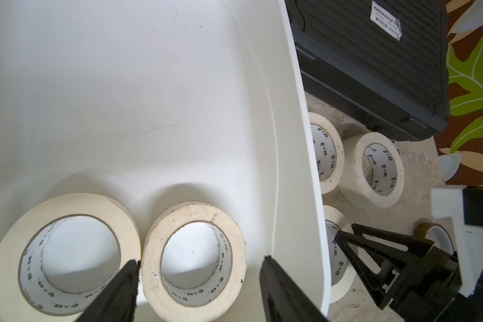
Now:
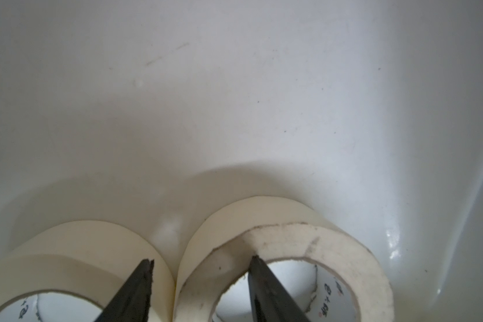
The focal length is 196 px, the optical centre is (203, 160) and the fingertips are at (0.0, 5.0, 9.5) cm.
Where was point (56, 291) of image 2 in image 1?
[85, 215]
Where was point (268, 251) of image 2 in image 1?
[195, 216]
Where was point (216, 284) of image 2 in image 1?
[170, 228]
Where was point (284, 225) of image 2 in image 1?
[203, 205]
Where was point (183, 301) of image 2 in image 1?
[152, 235]
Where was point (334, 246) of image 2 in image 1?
[223, 218]
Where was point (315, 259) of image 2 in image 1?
[214, 223]
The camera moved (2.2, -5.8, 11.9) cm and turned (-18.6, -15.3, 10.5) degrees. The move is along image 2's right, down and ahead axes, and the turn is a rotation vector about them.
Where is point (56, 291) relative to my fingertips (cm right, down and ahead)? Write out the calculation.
Same point in image 1: (85, 215)
Lens distortion: small
With the camera's turn undone = (85, 215) rotated by (18.6, 15.3, -10.5) degrees = (156, 161)
Disparity in y = 161 - 291 = -130 px
Pixels from centre = 161 - 160 = 1 px
Depth = (focal length * move down - pixels from centre * move ahead) / disparity = (196 * (-5.8) - 1 * 11.9) / (-130) = (-1136.8 - 11.9) / (-130) = -1148.7 / (-130) = 8.8 cm
Right of the camera: about -6.7 cm
Down from the camera: about 5.6 cm
From the fingertips = (right, down, depth) - fingertips = (-6.7, 5.6, 8.8) - (0.0, 5.0, 9.5) = (-6.7, 0.6, -0.7) cm
Between the fingers? no
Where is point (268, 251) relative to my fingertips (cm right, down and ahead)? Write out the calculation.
Same point in image 1: (195, 216)
Lens distortion: small
With the camera's turn undone = (195, 216) rotated by (18.6, 15.3, -10.5) degrees = (252, 147)
Disparity in y = 147 - 251 = -104 px
Pixels from centre = 147 - 160 = -13 px
Depth = (focal length * move down - pixels from centre * move ahead) / disparity = (196 * (-5.8) - (-13) * 11.9) / (-104) = (-1136.8 - (-154.7)) / (-104) = -982.1 / (-104) = 9.4 cm
Right of the camera: about 3.2 cm
Down from the camera: about 4.1 cm
From the fingertips = (right, down, depth) - fingertips = (3.2, 4.1, 9.4) - (0.0, 5.0, 9.5) = (3.2, -0.9, -0.1) cm
Between the fingers? maybe
